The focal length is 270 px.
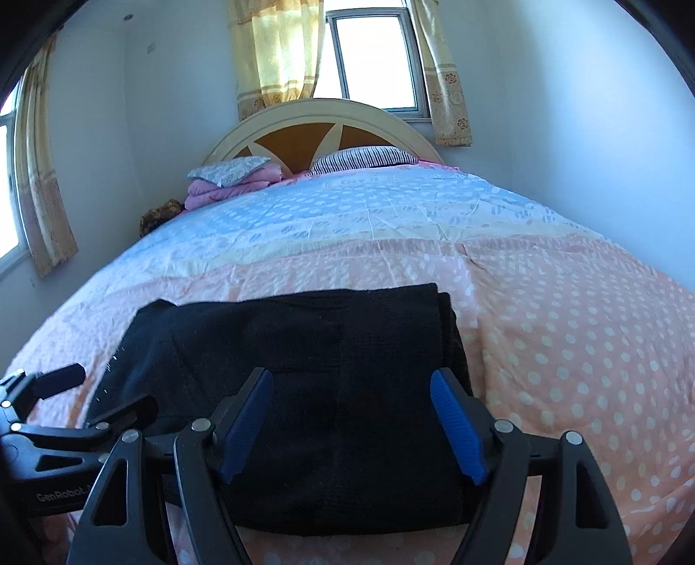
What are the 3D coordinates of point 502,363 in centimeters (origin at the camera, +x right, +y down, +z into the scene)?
(9.8, 4.1, 14.9)

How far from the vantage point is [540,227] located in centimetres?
38.3

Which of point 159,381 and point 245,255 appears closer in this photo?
point 159,381

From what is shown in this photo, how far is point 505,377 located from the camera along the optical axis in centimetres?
14.1

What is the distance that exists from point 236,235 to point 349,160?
1078mm

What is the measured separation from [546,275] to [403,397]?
0.823 feet

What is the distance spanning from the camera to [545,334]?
16.4cm

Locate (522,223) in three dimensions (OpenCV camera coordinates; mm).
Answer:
(320, -140, 406)

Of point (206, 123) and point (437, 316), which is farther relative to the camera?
point (206, 123)

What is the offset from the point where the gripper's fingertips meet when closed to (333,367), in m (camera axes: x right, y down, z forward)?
(-0.009, -0.001, 0.005)

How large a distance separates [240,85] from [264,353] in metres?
2.061

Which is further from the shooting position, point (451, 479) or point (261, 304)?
point (261, 304)

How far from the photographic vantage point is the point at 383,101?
1550mm

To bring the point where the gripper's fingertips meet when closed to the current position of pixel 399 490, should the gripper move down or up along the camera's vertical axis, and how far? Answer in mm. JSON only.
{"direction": "down", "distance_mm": 38}

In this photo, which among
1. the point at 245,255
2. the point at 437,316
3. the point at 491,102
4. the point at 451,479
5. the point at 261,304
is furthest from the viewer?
the point at 491,102

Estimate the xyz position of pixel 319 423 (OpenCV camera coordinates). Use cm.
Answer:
(-1.5, 6.0, 11.9)

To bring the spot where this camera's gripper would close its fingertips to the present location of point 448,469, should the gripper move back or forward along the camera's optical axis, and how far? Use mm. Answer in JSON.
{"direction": "back", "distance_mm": 43}

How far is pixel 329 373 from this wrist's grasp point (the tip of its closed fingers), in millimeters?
13

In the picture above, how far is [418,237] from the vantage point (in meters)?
0.398

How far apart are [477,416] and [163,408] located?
0.590ft

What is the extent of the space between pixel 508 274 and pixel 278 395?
26.2 centimetres

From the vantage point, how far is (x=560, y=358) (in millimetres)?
142

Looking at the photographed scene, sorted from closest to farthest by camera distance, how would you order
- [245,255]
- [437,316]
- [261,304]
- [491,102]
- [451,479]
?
[451,479] < [437,316] < [261,304] < [245,255] < [491,102]

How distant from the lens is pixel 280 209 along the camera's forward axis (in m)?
0.741

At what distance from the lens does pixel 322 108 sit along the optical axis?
1443 mm

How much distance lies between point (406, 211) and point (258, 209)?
529 mm

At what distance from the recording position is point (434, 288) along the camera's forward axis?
150 mm
